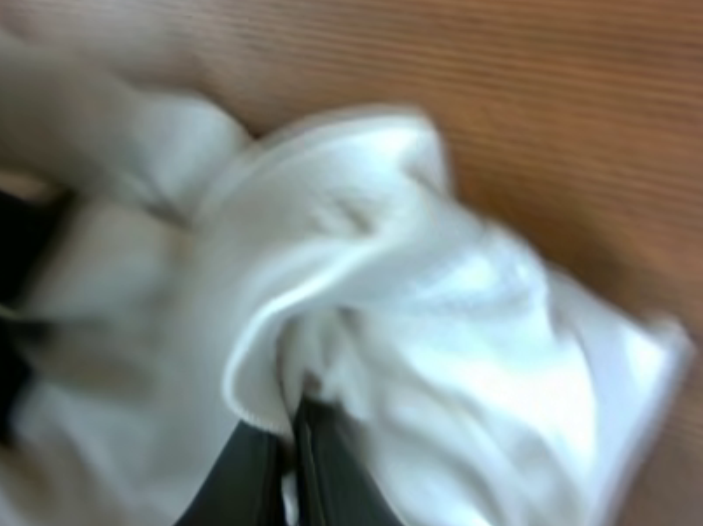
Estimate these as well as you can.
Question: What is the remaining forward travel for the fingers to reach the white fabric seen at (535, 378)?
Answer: 1.8 centimetres

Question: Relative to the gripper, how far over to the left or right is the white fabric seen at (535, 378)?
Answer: 4.7 centimetres to the right

